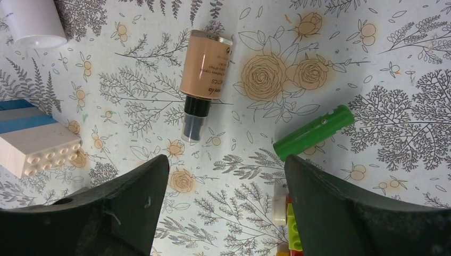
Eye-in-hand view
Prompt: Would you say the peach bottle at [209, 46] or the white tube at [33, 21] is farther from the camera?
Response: The white tube sits farther back.

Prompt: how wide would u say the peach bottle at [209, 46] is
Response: The peach bottle at [209, 46]: about 3.4 centimetres.

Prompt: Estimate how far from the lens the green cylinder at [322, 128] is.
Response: The green cylinder at [322, 128] sits about 18.8 centimetres away.

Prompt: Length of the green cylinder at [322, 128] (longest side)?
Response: It comes to about 6.8 centimetres.

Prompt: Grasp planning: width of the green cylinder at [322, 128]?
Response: 1.8 centimetres or so.

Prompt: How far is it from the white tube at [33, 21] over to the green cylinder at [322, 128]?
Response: Best guess: 28.5 centimetres.

